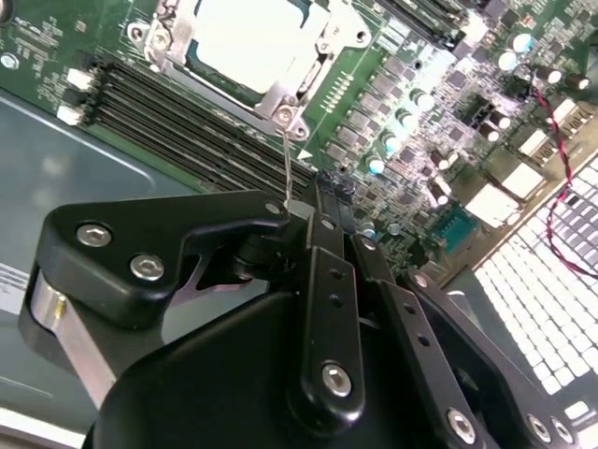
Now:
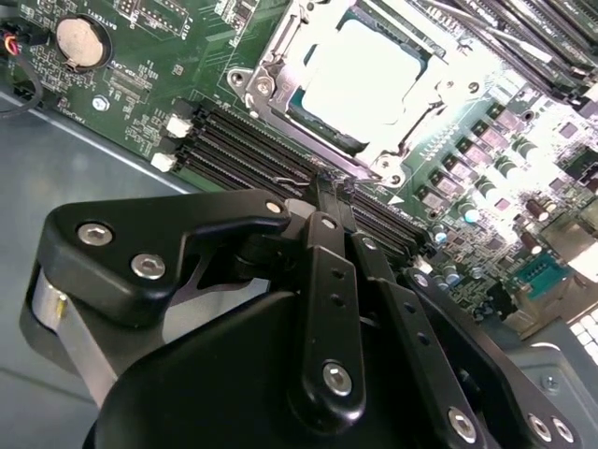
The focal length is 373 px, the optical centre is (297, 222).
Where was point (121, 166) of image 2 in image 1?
[32, 123]
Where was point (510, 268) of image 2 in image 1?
[426, 224]
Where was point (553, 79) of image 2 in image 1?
[434, 26]
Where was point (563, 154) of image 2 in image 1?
[457, 103]
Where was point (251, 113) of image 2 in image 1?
[152, 67]
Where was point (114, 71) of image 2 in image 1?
[19, 28]
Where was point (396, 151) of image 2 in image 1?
[294, 101]
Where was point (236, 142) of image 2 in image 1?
[143, 98]
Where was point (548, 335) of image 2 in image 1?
[458, 283]
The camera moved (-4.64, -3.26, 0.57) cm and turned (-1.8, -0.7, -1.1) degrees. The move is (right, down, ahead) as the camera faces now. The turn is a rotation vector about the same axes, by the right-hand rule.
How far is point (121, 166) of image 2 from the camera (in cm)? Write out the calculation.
Same point in image 1: (32, 123)
Lens distortion: small
Without the rotation = (32, 123) rotated by (1.8, 0.7, 1.1) degrees = (38, 106)
Shift in x = 38 − 121 = -83 px
Pixels from centre = 38 − 297 = -259 px
Depth = (focal length × move right − pixels from centre × move ahead) ÷ shift = (373 × (-4.64) − (-259) × 0.57) ÷ (-83) = (-1730.72 − (-147.63)) ÷ (-83) = -1583.09 ÷ (-83) = 19.1 cm
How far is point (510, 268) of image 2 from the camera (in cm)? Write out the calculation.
Same point in image 1: (426, 224)
Lens distortion: small
Without the rotation = (426, 224) rotated by (1.8, 0.7, 1.1) degrees = (431, 215)
Shift in x = 431 − 510 = -79 px
Pixels from centre = 431 − 297 = 134 px
Depth = (focal length × move right − pixels from centre × move ahead) ÷ shift = (373 × (-4.64) − 134 × 0.57) ÷ (-79) = (-1730.72 − 76.38) ÷ (-79) = -1807.1 ÷ (-79) = 22.9 cm
